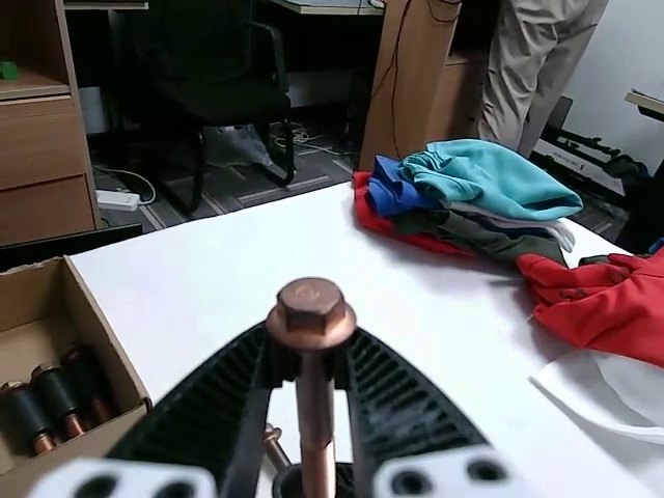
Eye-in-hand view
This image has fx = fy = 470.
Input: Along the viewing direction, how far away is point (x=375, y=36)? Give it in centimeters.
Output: 217.3 centimeters
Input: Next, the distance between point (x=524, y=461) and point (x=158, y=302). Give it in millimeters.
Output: 278 millimeters
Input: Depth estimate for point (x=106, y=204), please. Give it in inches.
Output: 56.6 inches
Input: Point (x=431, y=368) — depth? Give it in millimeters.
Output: 350 millimeters
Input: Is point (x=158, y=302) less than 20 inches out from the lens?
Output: Yes
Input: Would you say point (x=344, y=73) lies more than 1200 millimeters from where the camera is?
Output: Yes
